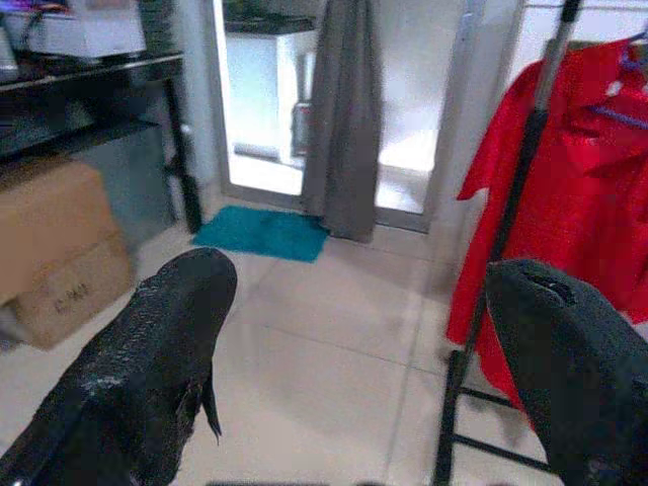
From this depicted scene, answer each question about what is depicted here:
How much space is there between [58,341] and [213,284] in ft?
4.102

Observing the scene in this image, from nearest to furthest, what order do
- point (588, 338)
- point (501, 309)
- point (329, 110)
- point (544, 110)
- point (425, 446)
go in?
point (588, 338)
point (501, 309)
point (544, 110)
point (425, 446)
point (329, 110)

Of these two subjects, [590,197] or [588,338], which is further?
[590,197]

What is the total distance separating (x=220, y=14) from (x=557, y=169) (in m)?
1.371

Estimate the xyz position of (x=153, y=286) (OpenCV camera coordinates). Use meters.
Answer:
(-0.033, 0.008, 0.078)

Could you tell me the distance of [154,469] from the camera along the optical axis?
0.223 feet

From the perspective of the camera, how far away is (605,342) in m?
0.067

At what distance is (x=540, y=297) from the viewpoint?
7.9 centimetres

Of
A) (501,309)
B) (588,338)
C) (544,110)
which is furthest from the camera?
(544,110)

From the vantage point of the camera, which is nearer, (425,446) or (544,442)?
(544,442)

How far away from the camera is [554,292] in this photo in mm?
77

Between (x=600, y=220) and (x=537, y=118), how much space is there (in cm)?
17.9

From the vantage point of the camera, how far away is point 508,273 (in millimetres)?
90

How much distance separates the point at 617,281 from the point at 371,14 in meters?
0.977

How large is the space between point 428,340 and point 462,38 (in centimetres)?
91.4

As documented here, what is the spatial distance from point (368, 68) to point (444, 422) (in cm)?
99.0

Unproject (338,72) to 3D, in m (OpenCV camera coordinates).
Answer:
(0.031, -0.532, 1.291)

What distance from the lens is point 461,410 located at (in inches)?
38.31

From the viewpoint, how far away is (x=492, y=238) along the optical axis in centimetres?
77.3

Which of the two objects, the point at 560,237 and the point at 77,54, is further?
the point at 77,54

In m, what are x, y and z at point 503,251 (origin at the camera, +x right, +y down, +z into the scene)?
(0.316, 0.015, 0.750)

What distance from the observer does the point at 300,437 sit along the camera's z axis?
0.904 meters

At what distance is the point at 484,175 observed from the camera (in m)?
0.777
